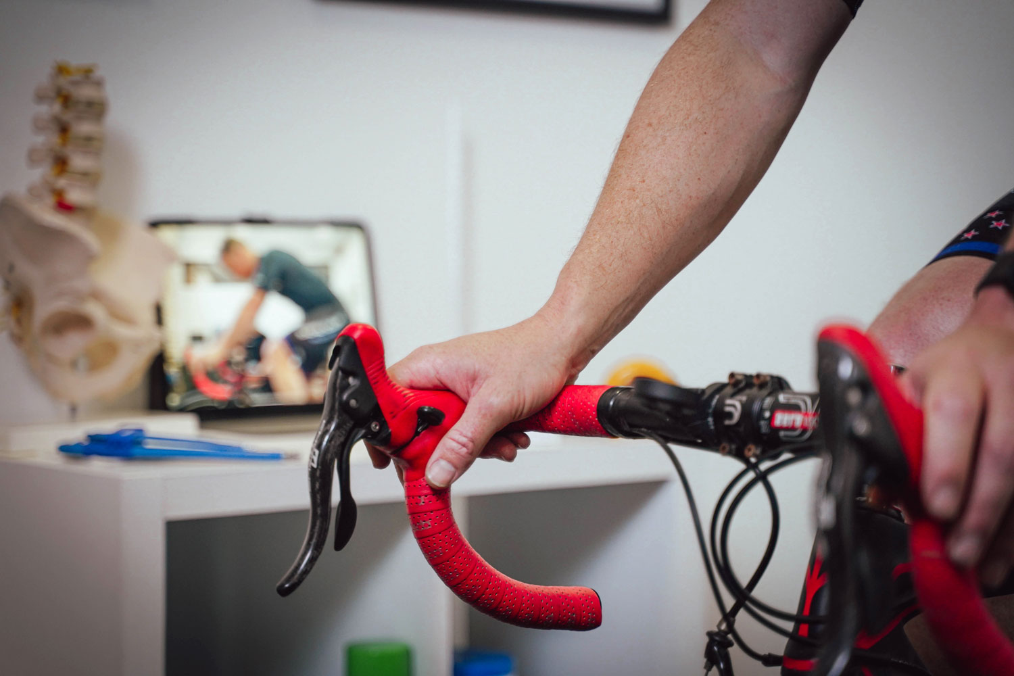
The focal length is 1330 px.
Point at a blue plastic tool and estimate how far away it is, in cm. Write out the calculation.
Position in the image: (161, 448)
Opposite edges: (60, 446), (295, 456)
Size in pixels = √((295 - 60)² + (456 - 446)²) = 235 px
Actual size ≈ 20.9 cm
Depth = focal length × actual size / size in pixels = 1330 × 20.9 / 235 = 118.3 cm
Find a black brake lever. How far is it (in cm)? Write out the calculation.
Position in the image: (334, 455)
Opposite edges: (290, 593), (353, 339)
Size in pixels = √((353 - 290)² + (593 - 339)²) = 262 px
Actual size ≈ 15.5 cm
Depth = focal length × actual size / size in pixels = 1330 × 15.5 / 262 = 78.7 cm
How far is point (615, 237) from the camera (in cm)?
88.5
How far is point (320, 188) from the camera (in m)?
1.587
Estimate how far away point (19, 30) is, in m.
1.446
